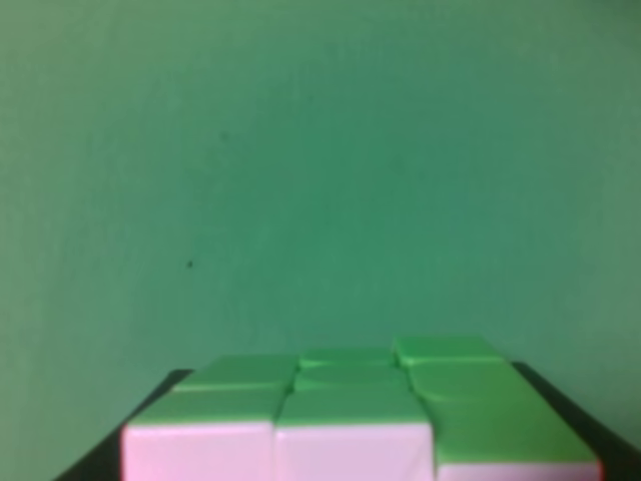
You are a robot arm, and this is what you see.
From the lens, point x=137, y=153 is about 5.9 inches away.
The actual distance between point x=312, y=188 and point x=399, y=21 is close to 1.8 inches.
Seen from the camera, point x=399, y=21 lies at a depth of 6.0 inches.
